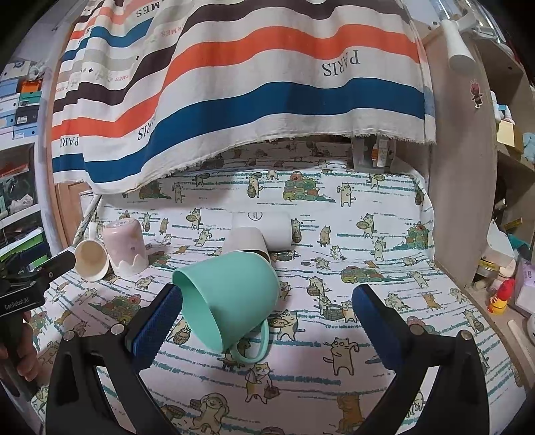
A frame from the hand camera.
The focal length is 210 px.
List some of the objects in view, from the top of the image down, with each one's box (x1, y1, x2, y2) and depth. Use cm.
1. white cup: [231, 212, 292, 252]; 36.8 cm
2. pink cup: [102, 218, 148, 277]; 29.2 cm
3. white cup: [222, 227, 270, 262]; 30.2 cm
4. mint green mug: [172, 251, 280, 364]; 16.4 cm

